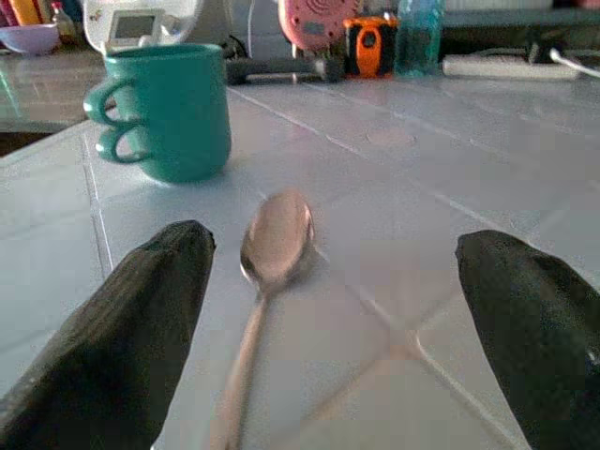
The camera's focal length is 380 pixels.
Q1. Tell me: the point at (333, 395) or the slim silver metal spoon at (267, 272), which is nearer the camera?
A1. The point at (333, 395) is closer to the camera.

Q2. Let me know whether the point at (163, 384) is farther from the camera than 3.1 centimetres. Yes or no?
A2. Yes

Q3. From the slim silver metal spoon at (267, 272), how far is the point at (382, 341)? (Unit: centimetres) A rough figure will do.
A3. 6 centimetres or so.

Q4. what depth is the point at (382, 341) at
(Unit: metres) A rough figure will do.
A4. About 0.16 metres.

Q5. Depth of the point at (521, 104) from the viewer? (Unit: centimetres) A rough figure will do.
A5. The point at (521, 104) sits about 45 centimetres away.

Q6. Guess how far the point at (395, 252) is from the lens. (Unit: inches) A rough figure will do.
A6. 8 inches.

